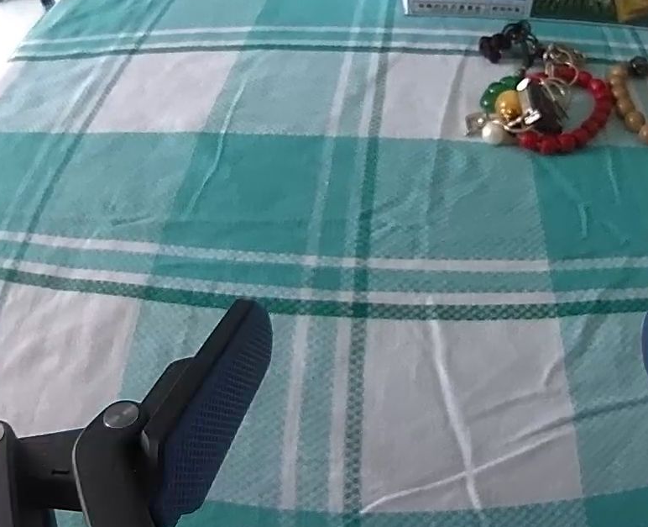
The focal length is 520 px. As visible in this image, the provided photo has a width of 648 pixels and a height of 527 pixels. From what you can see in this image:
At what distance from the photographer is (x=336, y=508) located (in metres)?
0.164

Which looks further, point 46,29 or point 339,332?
point 46,29

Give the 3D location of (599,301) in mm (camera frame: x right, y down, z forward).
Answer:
(111, 19, 191)

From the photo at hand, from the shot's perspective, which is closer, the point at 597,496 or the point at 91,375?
the point at 597,496

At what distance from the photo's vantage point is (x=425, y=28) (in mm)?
304

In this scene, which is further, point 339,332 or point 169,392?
point 339,332

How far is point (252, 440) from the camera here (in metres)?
0.180

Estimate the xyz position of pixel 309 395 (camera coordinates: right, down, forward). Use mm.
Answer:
(-7, 48, 187)

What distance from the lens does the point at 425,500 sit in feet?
0.529

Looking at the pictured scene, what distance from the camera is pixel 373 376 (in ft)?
0.619

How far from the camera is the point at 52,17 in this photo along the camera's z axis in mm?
364

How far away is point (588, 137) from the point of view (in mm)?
235

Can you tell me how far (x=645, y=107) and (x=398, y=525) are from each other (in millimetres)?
260

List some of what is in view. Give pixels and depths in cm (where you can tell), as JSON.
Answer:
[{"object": "green-and-white plaid sheet", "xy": [206, 155], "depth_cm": 25.7}, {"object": "red bead bracelet", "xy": [586, 129]}]

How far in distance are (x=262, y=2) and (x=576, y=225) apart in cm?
26.5

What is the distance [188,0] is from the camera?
350mm

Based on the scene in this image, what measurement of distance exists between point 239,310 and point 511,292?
4.99 inches

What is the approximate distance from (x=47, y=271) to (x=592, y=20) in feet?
1.215
